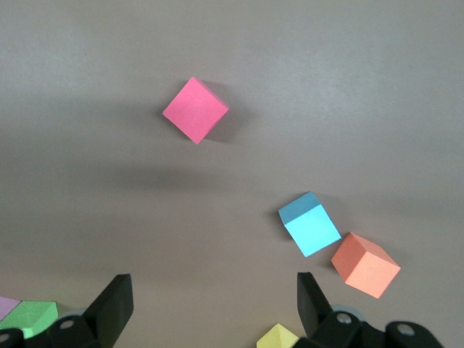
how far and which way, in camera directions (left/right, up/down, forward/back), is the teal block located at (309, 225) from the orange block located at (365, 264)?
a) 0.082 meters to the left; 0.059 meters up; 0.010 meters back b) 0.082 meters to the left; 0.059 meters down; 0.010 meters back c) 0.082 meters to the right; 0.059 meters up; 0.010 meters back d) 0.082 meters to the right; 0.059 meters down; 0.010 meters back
a
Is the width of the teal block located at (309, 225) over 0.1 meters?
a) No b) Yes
a
